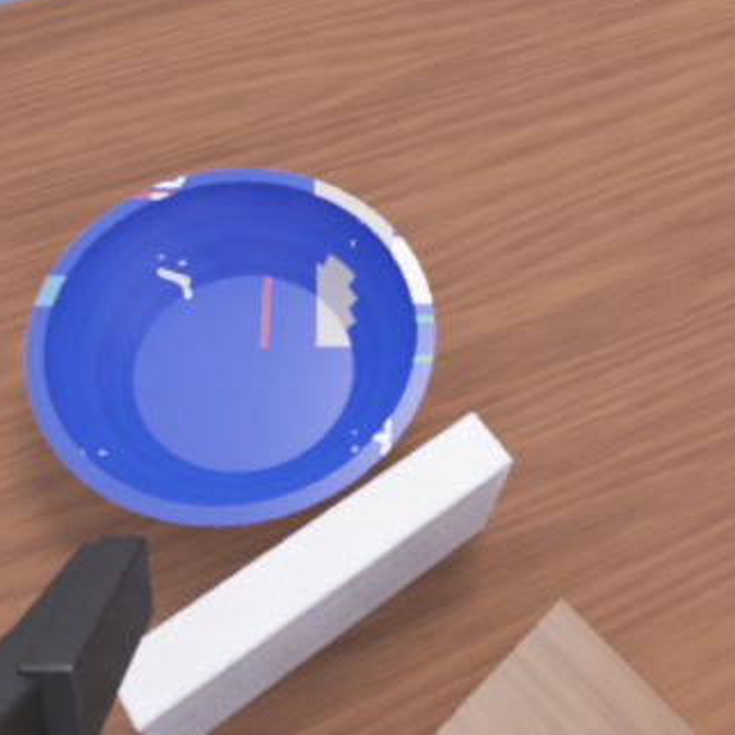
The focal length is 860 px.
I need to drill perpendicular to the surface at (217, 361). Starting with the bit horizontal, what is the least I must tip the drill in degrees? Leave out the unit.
90
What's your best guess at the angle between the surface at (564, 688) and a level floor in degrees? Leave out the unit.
0
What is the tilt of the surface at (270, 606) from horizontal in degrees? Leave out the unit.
0
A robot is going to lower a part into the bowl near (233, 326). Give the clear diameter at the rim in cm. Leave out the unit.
10.5
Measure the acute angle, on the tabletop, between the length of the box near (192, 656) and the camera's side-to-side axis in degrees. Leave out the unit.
35
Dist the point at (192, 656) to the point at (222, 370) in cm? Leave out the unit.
10.3
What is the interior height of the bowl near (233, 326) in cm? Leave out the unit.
2.6
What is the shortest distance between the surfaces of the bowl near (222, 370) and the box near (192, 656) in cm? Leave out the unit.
0.9
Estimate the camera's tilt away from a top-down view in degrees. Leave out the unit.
26
